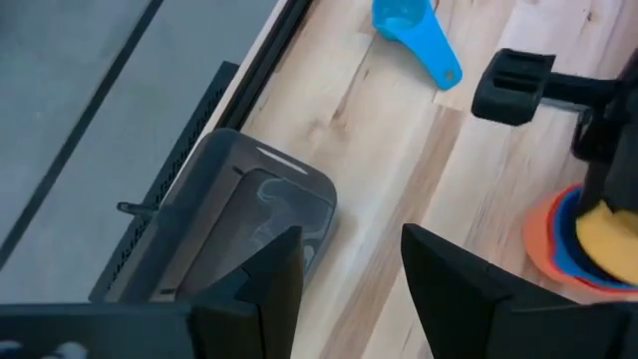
**Question:** Give me the side offset to the light blue cup at (404, 19), measured from the fingertips.
A) 8.2 centimeters to the right B) 8.2 centimeters to the left
**Answer:** A

**Question:** To aim the TCP right at the light blue cup at (404, 19), is that up or down in the image?
A) up B) down
**Answer:** A

**Question:** How far should I advance the hand so its fingertips are level with the light blue cup at (404, 19)?
A) 19.0 centimeters B) 30.5 centimeters
**Answer:** B

